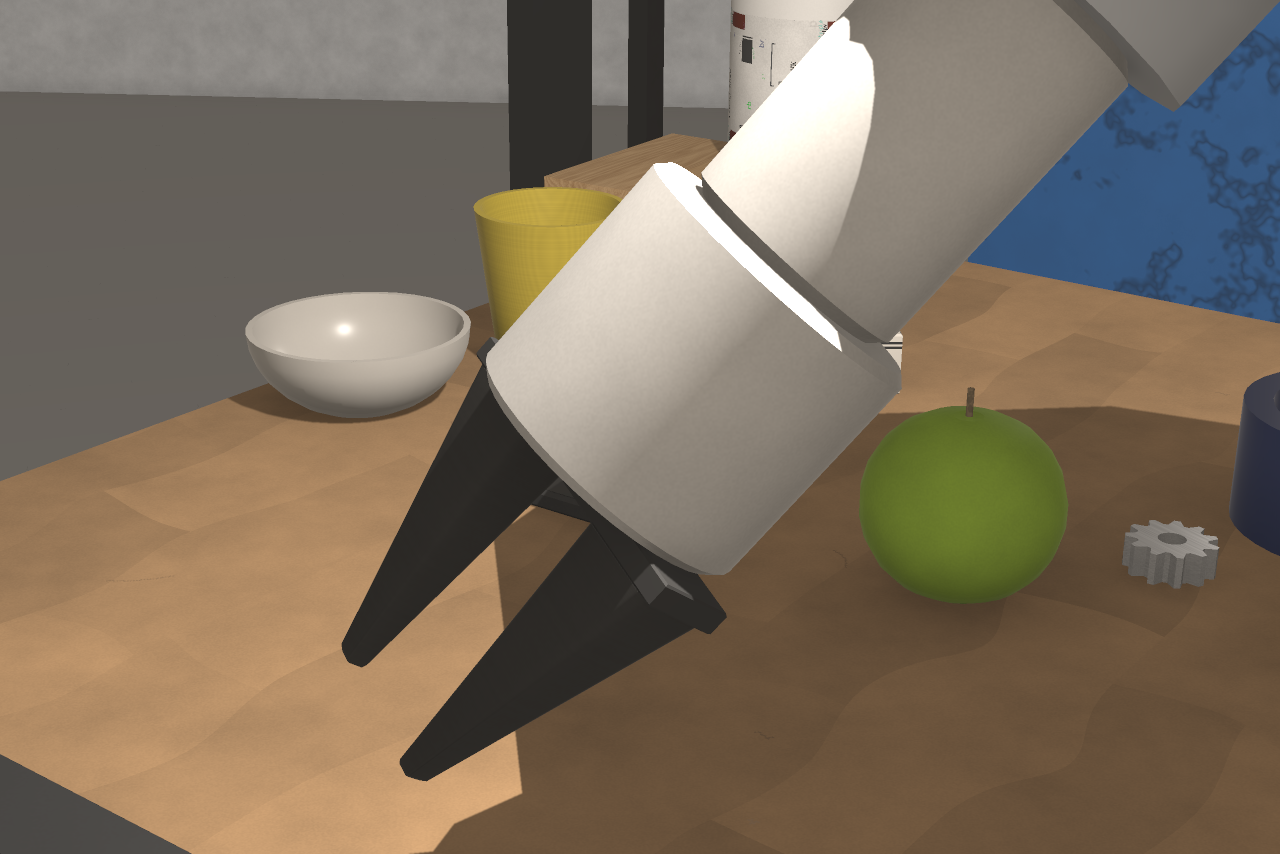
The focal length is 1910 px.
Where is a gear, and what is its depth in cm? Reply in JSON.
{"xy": [1170, 553], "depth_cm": 69.3}
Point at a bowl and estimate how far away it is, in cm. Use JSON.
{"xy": [359, 339], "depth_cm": 89.5}
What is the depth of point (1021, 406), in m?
0.86
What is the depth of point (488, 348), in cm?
43.5
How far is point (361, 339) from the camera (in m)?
0.90
